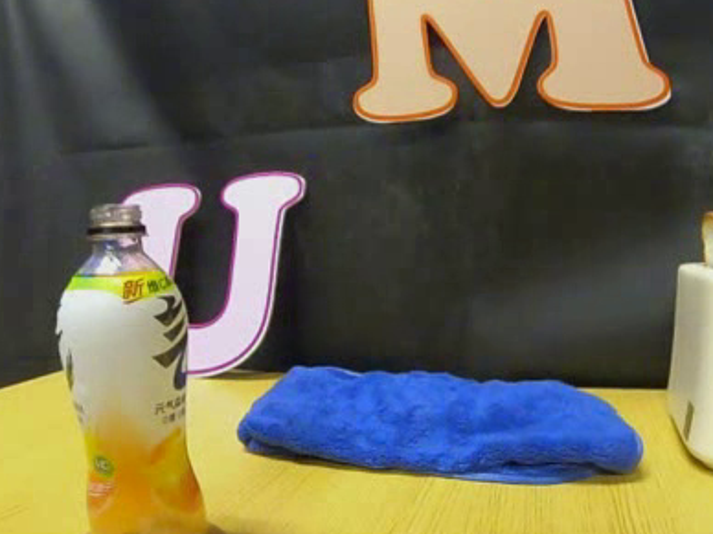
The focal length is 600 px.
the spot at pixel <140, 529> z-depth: 0.252 m
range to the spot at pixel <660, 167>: 0.609 m
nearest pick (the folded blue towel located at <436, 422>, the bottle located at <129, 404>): The bottle
